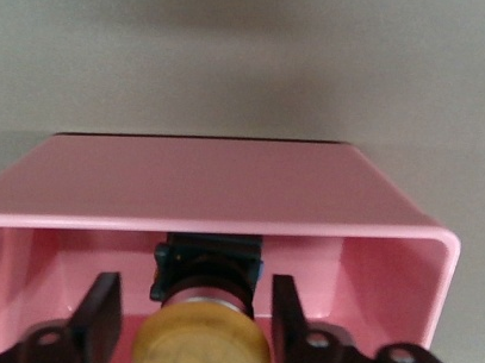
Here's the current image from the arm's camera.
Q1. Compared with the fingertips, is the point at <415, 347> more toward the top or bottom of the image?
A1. Bottom.

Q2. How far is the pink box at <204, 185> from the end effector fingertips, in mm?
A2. 47 millimeters.

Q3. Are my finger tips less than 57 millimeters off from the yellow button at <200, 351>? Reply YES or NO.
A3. YES.

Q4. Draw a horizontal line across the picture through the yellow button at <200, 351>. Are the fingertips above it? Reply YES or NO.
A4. YES.

